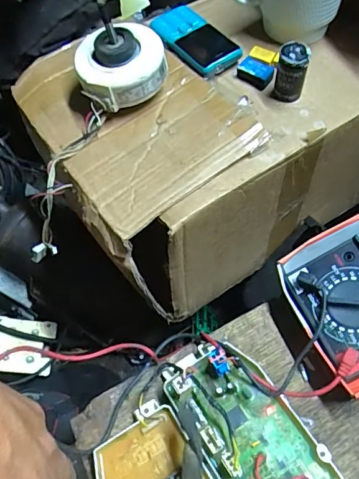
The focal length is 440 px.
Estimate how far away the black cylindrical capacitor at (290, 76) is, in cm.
44.8
